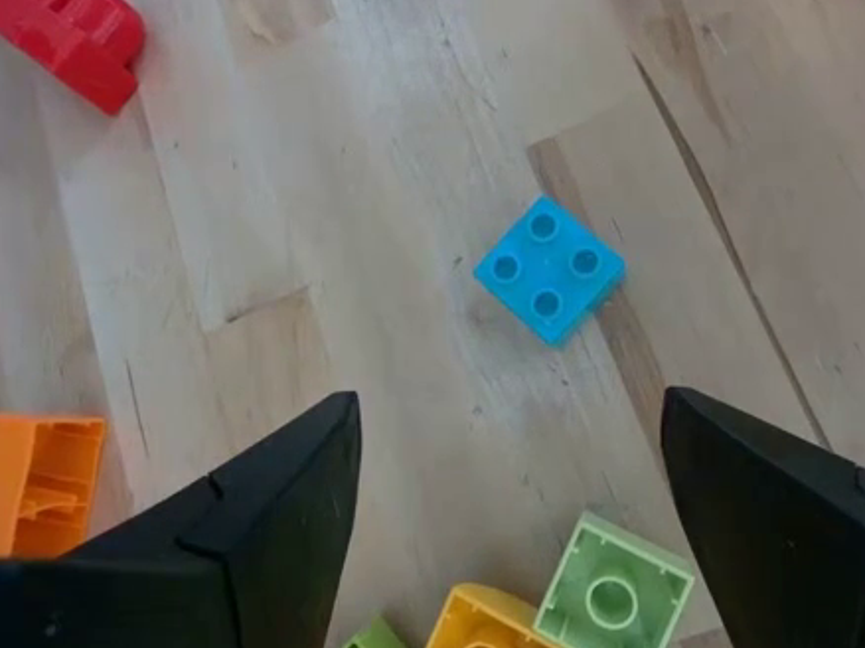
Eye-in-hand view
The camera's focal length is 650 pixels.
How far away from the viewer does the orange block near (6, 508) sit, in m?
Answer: 0.208 meters
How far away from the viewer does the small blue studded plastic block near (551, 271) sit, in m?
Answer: 0.184 meters
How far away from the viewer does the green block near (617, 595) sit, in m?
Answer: 0.168 meters
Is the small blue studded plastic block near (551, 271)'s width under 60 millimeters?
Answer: Yes
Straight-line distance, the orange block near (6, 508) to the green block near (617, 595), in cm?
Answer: 19.4 centimeters
